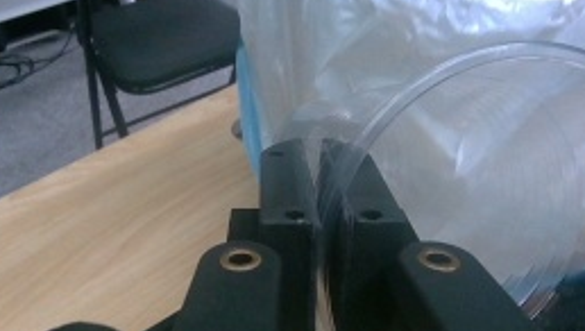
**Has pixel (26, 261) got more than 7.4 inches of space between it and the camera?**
yes

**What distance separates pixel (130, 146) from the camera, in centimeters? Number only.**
49.5

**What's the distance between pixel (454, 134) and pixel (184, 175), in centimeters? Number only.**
32.1

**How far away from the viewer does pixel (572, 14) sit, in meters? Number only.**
0.165

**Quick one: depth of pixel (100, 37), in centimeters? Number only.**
102.9

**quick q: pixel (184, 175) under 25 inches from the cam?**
yes

